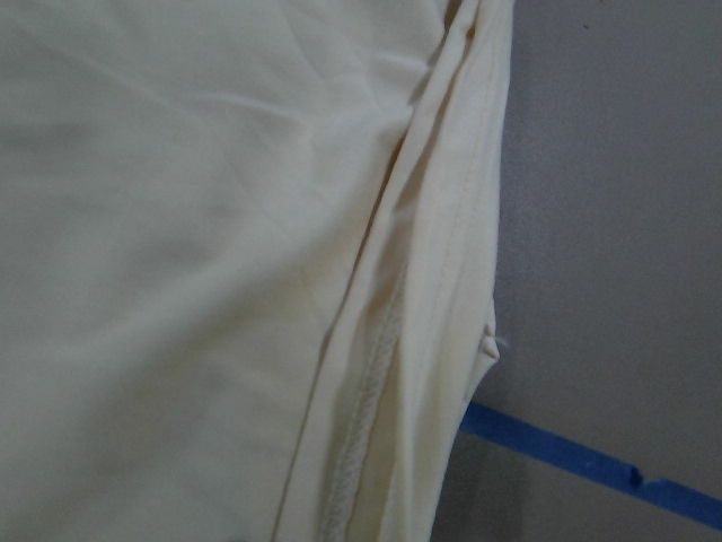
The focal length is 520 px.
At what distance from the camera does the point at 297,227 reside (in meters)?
0.166

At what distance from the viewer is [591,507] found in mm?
172

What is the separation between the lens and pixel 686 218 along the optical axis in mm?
220

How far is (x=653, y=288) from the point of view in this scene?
20.5cm

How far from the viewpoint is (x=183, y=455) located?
0.142 metres

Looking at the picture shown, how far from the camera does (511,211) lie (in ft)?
0.651

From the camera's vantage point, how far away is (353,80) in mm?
193

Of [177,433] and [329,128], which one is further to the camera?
[329,128]

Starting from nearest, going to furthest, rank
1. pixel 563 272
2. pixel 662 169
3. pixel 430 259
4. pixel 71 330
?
pixel 71 330, pixel 430 259, pixel 563 272, pixel 662 169

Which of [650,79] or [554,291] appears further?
[650,79]

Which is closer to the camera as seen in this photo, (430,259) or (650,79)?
(430,259)

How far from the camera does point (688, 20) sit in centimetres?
26.1

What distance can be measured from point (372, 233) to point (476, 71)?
0.083 metres

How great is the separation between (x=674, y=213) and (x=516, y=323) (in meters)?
0.094

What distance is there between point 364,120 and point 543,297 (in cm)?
9.1

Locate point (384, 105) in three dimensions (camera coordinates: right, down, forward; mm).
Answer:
(8, -60, 192)

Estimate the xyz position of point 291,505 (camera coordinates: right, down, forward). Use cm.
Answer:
(-2.0, 6.5, 14.4)

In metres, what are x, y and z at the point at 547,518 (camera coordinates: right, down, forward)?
(0.059, 0.080, 0.167)

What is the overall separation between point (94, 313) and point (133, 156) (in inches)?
2.06

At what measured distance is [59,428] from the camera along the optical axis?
132 mm

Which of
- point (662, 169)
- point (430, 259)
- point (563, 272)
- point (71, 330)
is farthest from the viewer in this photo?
point (662, 169)

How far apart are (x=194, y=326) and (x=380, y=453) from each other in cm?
6.6

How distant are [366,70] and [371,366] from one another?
110 millimetres
